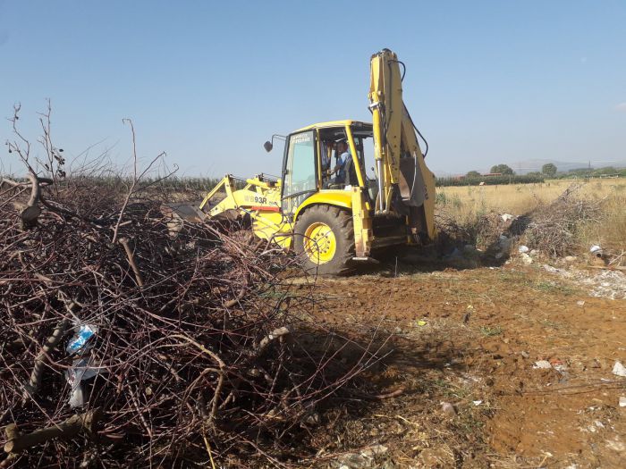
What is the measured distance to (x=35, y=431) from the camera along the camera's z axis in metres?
2.10

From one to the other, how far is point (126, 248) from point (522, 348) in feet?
11.6

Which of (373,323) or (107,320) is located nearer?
(107,320)

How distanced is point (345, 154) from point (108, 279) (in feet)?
16.9

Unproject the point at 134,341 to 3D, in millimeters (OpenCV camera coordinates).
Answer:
(-957, 575, 2412)

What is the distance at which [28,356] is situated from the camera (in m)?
2.37

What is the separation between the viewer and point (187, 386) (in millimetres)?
2482

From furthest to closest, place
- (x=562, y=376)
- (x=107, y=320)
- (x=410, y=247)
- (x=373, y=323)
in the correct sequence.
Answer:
(x=410, y=247), (x=373, y=323), (x=562, y=376), (x=107, y=320)

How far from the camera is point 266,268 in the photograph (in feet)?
9.39

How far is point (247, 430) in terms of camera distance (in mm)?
2521

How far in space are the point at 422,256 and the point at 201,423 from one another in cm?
677

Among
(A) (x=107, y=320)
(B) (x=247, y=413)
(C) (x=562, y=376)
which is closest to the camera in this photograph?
(A) (x=107, y=320)

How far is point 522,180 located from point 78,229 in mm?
45280

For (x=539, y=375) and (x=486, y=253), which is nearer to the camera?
(x=539, y=375)

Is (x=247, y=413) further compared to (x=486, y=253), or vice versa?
(x=486, y=253)

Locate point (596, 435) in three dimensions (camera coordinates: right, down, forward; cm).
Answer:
(176, 125, 279)

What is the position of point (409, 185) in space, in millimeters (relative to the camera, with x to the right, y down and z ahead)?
(1555, -796, 7277)

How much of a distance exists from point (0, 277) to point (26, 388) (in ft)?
2.16

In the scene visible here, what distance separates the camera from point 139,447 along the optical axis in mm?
2363

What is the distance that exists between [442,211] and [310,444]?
9.53 meters

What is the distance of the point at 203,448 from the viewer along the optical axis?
2.47 metres

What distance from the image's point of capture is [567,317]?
16.7ft

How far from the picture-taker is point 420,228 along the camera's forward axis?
7504 mm
